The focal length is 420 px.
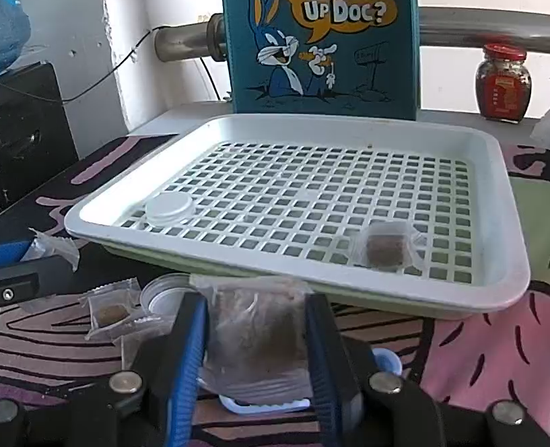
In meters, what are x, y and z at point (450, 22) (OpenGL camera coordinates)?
(0.254, 0.281, -0.501)

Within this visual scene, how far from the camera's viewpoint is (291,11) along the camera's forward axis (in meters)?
0.486

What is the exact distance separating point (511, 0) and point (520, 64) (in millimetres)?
1151

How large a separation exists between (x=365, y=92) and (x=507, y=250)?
346 mm

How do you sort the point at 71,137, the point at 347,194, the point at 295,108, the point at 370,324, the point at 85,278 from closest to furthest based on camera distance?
1. the point at 370,324
2. the point at 85,278
3. the point at 347,194
4. the point at 295,108
5. the point at 71,137

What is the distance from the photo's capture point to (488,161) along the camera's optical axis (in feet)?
1.021

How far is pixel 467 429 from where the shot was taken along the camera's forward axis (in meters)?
0.068

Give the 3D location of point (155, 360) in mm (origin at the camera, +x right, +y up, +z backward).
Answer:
(-27, -32, -89)

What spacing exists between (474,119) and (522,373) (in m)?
0.425

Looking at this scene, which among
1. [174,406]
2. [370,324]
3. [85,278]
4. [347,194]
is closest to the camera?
[174,406]

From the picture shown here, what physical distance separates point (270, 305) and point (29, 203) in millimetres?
380

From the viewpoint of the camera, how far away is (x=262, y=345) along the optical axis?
11.6cm

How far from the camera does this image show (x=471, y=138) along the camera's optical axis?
357mm

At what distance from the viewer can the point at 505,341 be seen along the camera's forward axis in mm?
192

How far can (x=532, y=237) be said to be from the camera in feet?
0.872

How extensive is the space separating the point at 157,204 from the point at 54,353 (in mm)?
144

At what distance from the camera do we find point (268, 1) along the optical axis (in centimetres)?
48.6

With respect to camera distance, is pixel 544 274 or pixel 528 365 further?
pixel 544 274

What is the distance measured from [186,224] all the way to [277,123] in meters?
0.181

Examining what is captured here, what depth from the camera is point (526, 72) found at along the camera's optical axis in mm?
447

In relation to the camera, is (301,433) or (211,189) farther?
(211,189)

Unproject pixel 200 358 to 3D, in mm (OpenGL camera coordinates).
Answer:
(-20, -36, -106)

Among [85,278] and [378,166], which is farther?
[378,166]
